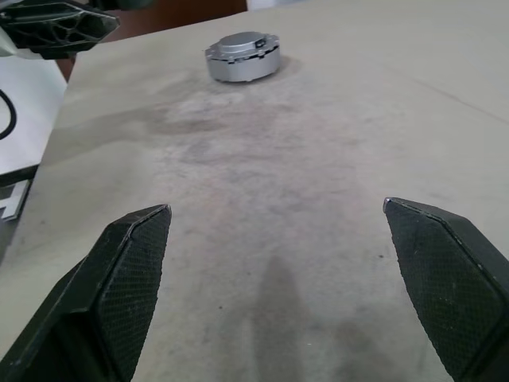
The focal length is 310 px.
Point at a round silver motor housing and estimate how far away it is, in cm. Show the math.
Pixel: (242, 56)
Opposite edges: (205, 57), (280, 57)
Size in the image = 280 - 205 = 75 px
Real size ≈ 9.0 cm
Distance from the camera = focal length · real size / size in the image = 310 · 9.0 / 75 = 37.2 cm
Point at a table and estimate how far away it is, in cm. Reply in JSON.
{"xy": [334, 143], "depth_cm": 25.4}
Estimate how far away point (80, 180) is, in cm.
28.6
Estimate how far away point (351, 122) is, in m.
0.272
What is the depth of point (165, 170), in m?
0.272
